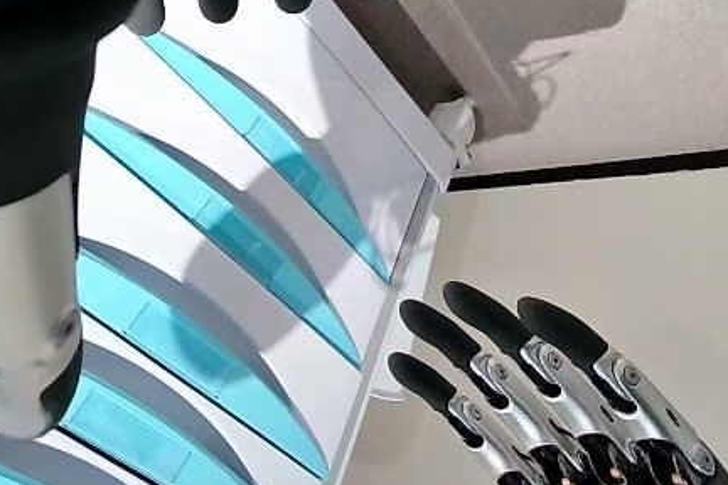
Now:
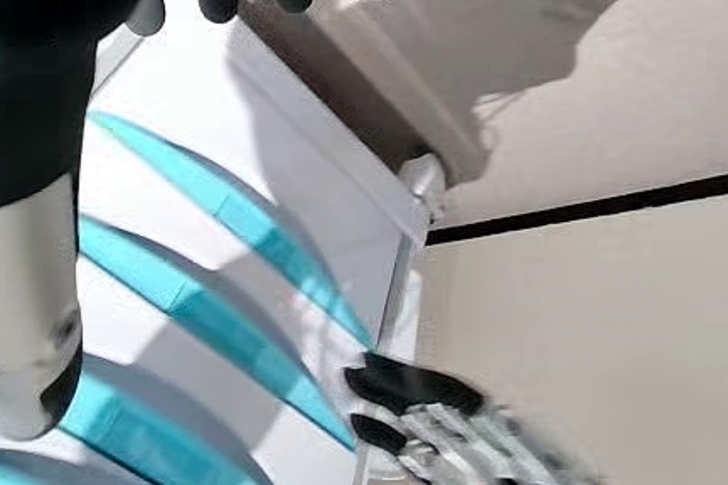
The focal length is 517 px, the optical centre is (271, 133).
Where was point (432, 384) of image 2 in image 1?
moved
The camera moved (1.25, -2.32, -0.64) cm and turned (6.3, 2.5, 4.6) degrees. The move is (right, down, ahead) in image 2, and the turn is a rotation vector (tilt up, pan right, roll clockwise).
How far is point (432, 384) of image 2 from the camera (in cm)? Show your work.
Match in image 1: it moved, so can't triangulate
Depth by eye ≈ 21.4 cm
